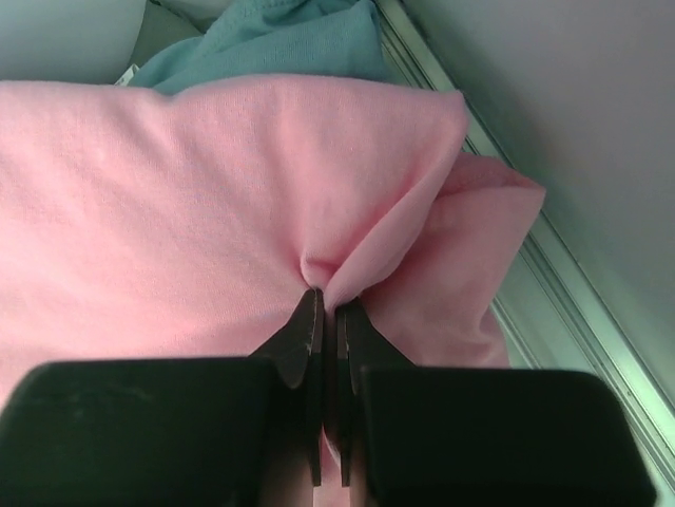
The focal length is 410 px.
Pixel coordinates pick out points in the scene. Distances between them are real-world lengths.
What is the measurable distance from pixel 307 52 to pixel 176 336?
11.1 cm

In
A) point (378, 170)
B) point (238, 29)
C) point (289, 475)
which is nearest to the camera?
point (289, 475)

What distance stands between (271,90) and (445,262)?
78mm

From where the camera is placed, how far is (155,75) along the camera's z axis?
0.576 feet

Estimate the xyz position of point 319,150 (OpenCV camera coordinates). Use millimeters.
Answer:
(-6, -31, 127)

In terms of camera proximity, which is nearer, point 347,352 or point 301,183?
point 347,352

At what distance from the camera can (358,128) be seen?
0.124 meters

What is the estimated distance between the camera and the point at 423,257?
13.7cm

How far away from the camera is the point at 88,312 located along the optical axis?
15.2 cm

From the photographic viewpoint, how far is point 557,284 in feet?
0.556

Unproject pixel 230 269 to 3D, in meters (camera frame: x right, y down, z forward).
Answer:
(-0.036, 0.006, 0.138)

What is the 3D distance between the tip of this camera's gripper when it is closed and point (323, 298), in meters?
0.023

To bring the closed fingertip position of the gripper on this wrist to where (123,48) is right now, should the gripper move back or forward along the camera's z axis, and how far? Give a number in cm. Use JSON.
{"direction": "forward", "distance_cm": 4.8}

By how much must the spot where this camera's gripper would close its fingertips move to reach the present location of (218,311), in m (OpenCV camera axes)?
(-0.038, 0.002, -0.008)

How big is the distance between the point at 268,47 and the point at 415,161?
0.070 metres

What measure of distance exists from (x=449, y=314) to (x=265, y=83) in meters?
0.095

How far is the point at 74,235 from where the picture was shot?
0.469ft

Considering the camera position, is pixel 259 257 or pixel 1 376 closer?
pixel 259 257

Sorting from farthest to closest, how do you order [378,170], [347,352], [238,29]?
[238,29] → [378,170] → [347,352]

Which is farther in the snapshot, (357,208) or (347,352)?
(357,208)

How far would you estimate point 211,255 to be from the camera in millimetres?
138

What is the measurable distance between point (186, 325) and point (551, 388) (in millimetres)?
133

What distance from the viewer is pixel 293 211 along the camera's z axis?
0.438 feet

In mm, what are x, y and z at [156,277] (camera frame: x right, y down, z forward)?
(-63, 8, 142)

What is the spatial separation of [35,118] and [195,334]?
3.55 inches

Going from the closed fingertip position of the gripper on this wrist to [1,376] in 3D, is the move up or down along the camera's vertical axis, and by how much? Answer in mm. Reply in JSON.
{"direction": "down", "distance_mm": 32}

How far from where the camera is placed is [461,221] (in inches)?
5.50
